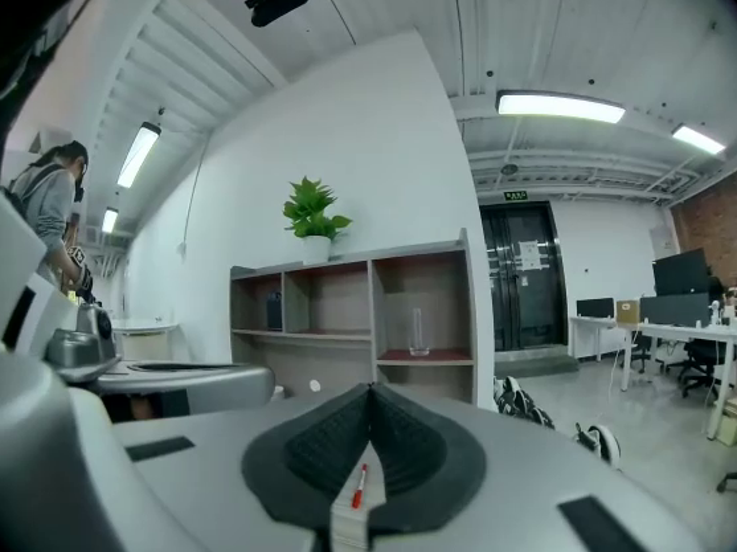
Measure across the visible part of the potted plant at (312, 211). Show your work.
Physical size ≈ 22.4 cm
Endpoints: (298, 182), (330, 246)
Size in the image = √((330 − 298)² + (246 − 182)²) = 72 px
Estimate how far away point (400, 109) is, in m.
0.667
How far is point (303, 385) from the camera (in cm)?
71.6
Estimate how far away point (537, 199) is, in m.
2.603
